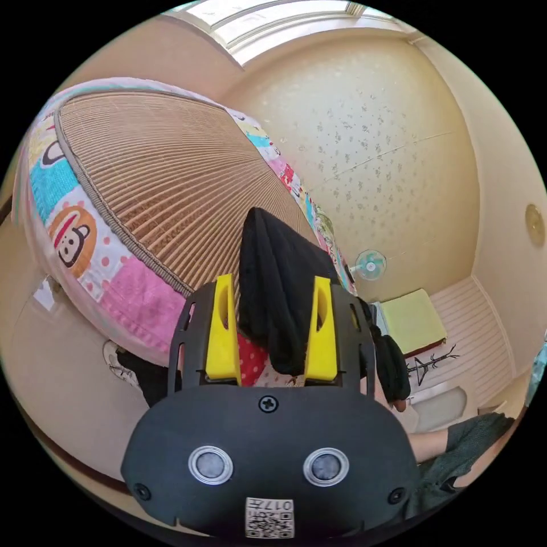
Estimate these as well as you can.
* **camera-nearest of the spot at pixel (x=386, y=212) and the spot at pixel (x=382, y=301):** the spot at pixel (x=386, y=212)
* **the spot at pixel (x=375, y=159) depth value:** 1.2m
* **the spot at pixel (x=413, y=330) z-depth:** 2.1m
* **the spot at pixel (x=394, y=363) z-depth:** 0.8m
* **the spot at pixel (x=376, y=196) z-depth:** 1.5m
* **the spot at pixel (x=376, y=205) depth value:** 1.6m
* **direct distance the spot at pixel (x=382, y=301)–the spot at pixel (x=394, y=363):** 2.4m
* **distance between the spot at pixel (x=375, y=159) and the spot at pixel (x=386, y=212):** 0.7m
